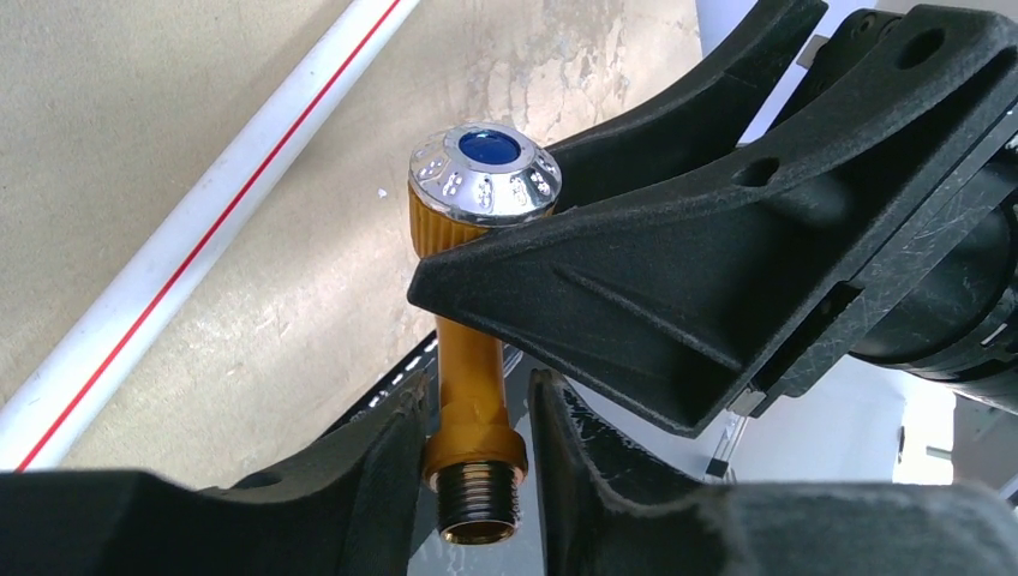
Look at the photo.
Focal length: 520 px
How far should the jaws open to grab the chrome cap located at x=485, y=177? About 1.4in.
